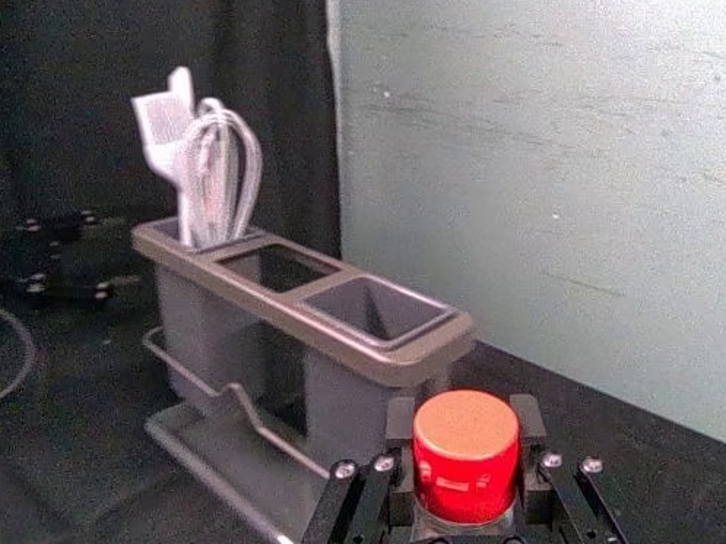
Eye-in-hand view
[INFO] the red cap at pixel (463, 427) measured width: 23 millimetres.
